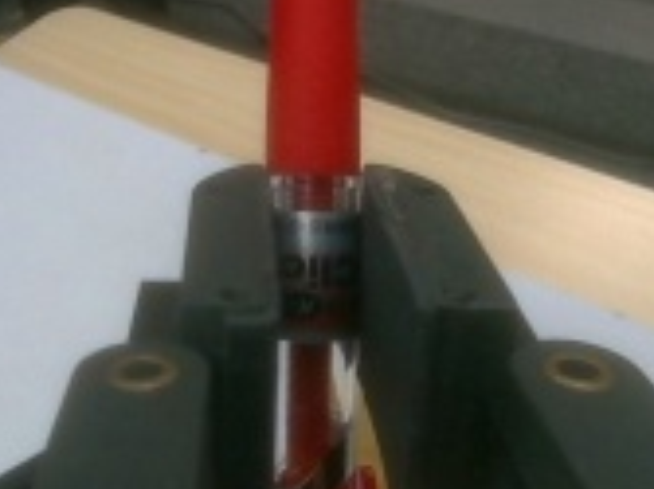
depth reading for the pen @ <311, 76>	8.4 cm
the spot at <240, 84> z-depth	48.3 cm
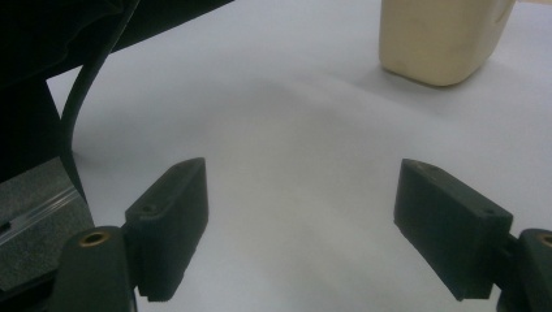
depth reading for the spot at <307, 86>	29.3 cm
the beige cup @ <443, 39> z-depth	22.0 cm
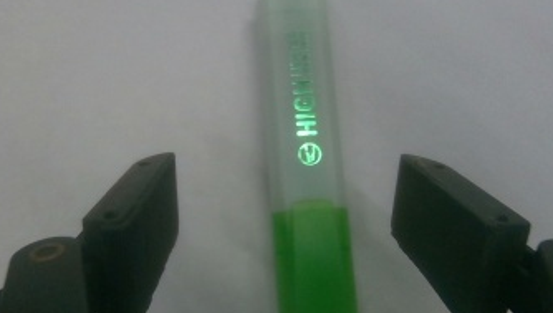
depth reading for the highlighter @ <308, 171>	11.8 cm
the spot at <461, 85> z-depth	14.0 cm
